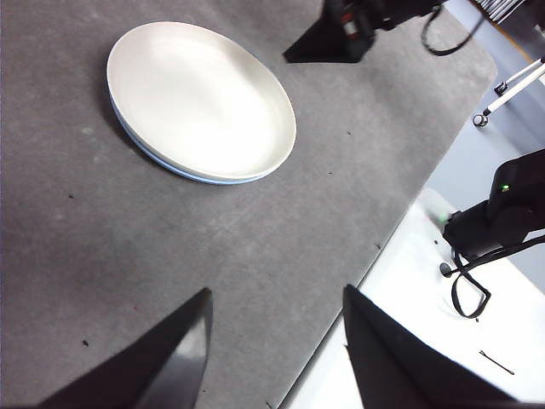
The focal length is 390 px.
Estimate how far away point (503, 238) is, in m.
0.465
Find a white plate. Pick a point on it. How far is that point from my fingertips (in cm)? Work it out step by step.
Where the fingertips would meet: pixel (282, 297), depth: about 12.3 cm
White plate: pixel (199, 101), depth: about 43.0 cm
Forward = object depth - fingertip depth = 43.0 - 12.3 = 30.7 cm
Right of the fingertips: about -8.9 cm
Down from the fingertips: about -14.4 cm
Distance = sqrt(forward^2 + right^2 + down^2) = sqrt(30.7^2 + (-8.9)^2 + (-14.4)^2) = 35.1 cm
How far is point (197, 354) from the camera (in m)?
0.104
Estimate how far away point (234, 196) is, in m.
0.405
